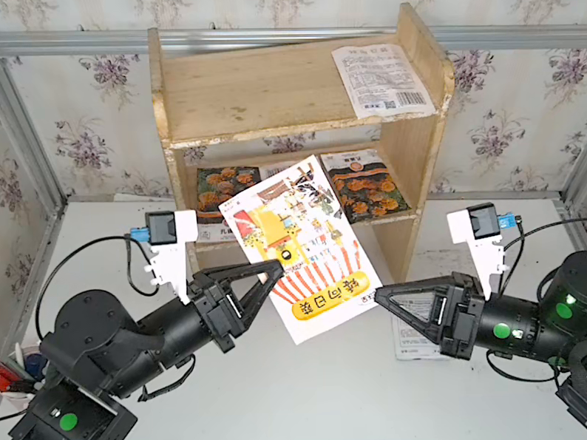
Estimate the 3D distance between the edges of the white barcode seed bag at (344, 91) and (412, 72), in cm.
11.1
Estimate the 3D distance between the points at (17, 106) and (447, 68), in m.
0.813
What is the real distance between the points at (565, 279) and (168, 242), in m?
0.357
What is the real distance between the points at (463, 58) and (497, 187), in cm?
35.5
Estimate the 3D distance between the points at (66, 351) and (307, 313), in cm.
24.4
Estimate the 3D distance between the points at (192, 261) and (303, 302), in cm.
35.6
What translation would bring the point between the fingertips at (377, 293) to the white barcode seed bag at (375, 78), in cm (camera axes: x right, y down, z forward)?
2.9, -29.4, 21.3
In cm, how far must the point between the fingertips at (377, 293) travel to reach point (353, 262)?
4.2
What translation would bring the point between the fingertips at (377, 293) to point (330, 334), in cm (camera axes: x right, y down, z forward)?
-4.9, 4.4, 0.9
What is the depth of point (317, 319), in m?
0.577
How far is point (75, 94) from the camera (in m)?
1.061
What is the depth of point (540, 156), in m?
1.196
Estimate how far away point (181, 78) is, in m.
0.794
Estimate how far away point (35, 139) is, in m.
1.124
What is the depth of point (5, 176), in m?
1.073
